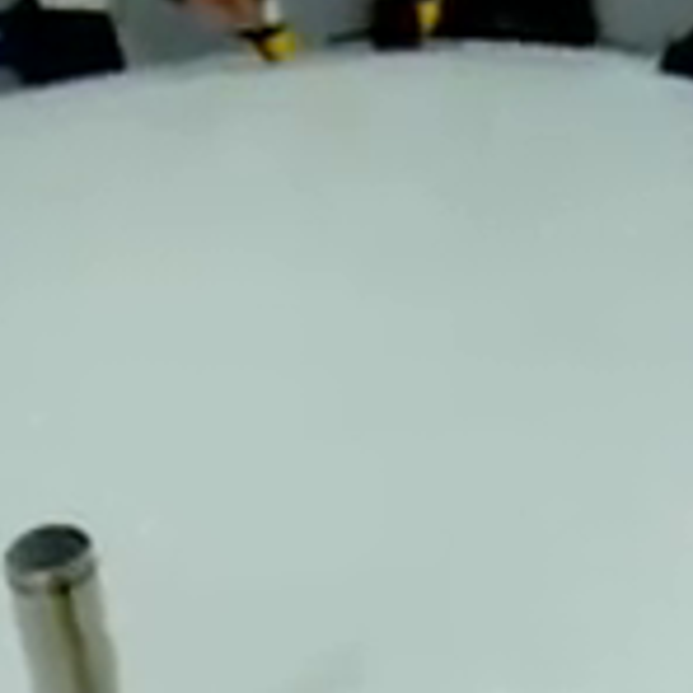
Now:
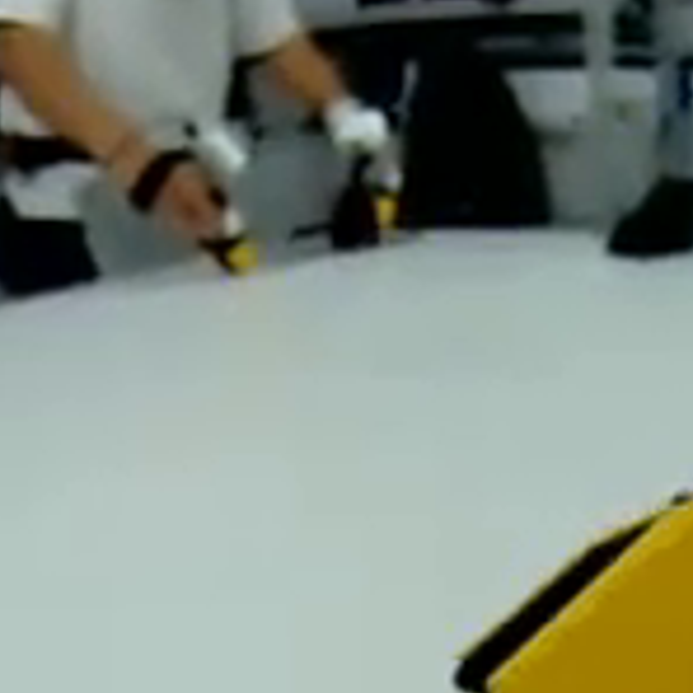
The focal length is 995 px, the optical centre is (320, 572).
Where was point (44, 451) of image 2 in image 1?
[62, 220]
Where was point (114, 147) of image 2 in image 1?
out of view
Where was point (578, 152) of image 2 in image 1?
out of view
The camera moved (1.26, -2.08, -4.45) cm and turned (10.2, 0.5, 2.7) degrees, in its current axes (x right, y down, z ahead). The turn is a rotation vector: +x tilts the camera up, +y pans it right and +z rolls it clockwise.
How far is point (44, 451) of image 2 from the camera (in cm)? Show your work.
Match in image 1: (62, 220)
Lens distortion: too large to triangulate
Depth by eye ≈ 58.3 cm
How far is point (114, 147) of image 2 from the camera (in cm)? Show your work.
Match in image 1: out of view, so can't triangulate
Depth by eye ≈ 120.1 cm
